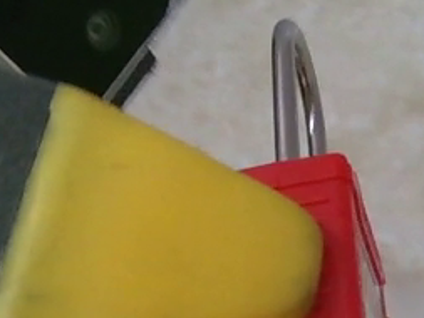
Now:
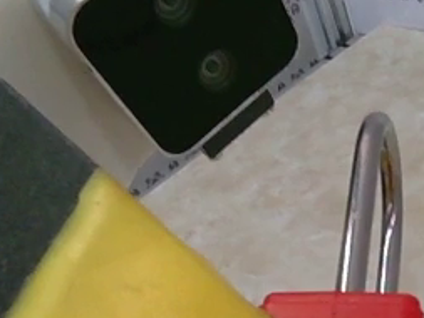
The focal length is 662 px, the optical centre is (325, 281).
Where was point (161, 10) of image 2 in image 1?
moved
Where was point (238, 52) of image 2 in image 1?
moved
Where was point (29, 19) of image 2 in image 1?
moved
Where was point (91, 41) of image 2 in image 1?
moved
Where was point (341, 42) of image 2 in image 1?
out of view
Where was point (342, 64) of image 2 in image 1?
out of view
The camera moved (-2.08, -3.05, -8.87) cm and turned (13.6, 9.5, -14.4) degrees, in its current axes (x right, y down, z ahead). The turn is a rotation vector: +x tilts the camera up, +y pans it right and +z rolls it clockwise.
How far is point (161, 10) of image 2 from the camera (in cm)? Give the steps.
Same point in image 1: it moved, so can't triangulate
Depth: about 12.7 cm
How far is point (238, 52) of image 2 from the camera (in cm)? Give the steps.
Same point in image 1: it moved, so can't triangulate
Depth: about 14.4 cm
